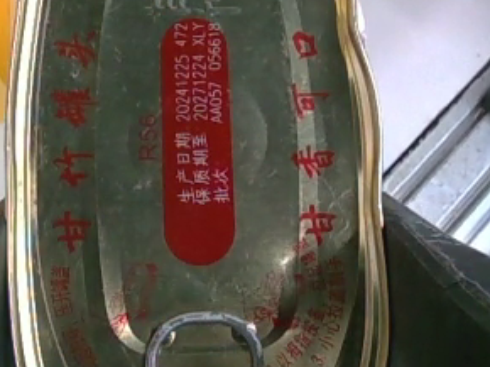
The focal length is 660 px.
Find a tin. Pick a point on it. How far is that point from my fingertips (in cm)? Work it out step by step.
Where the fingertips would meet: at (201, 206), depth ≈ 14.9 cm
Tin: at (198, 175), depth ≈ 12.5 cm
Forward = object depth − fingertip depth = 12.5 − 14.9 = -2.4 cm
Right of the fingertips ≈ 0.0 cm
Down from the fingertips ≈ -0.9 cm
Distance = √(forward² + right² + down²) = √((-2.4)² + 0.0² + (-0.9)²) = 2.6 cm
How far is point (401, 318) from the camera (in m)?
0.12
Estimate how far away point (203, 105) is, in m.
0.13
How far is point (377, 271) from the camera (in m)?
0.12
